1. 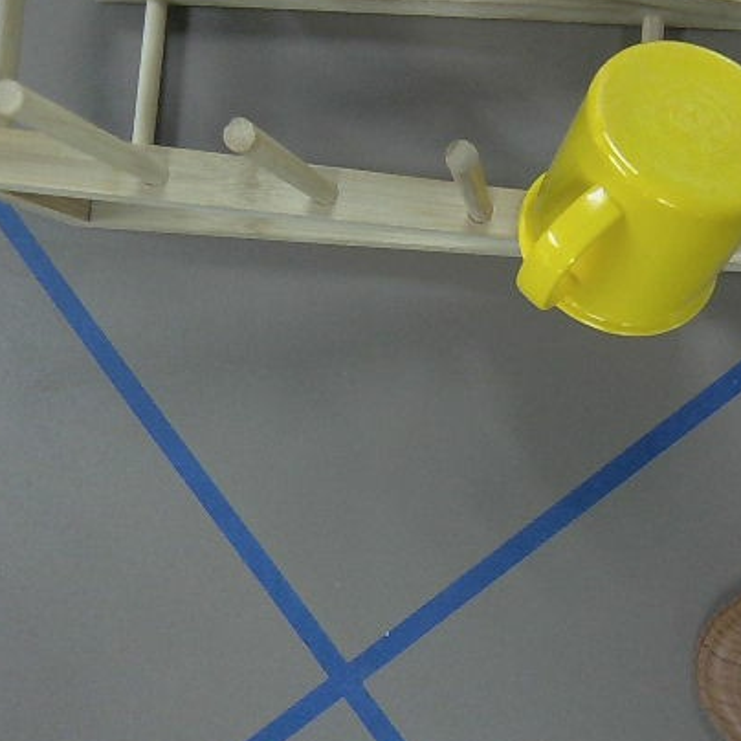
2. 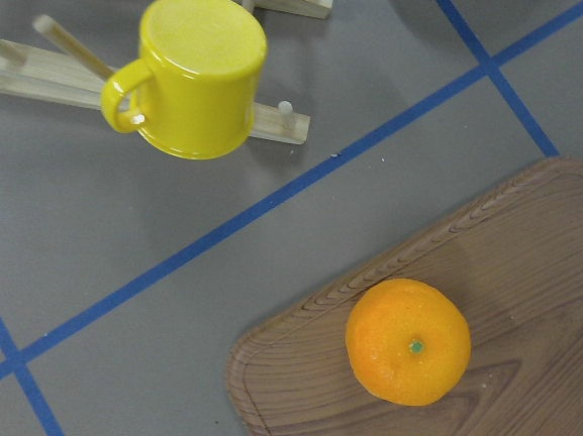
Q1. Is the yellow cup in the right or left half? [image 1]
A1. Right.

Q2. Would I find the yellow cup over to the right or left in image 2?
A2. Left.

